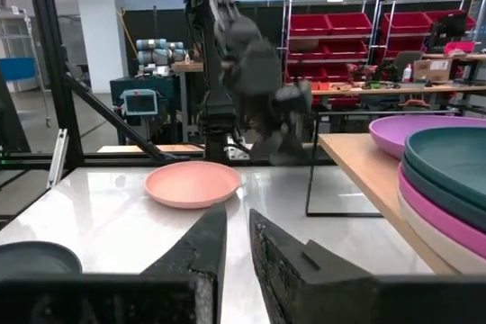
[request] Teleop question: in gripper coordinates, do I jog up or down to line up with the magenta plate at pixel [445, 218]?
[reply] It's down.
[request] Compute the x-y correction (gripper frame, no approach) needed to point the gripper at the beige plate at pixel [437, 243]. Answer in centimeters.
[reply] You'd move 12.7 cm right and 4.8 cm down.
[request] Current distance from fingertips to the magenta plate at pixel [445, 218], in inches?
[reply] Around 5.3 in, I'd say.
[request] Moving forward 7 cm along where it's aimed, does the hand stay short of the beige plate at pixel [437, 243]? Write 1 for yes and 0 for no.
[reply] 0
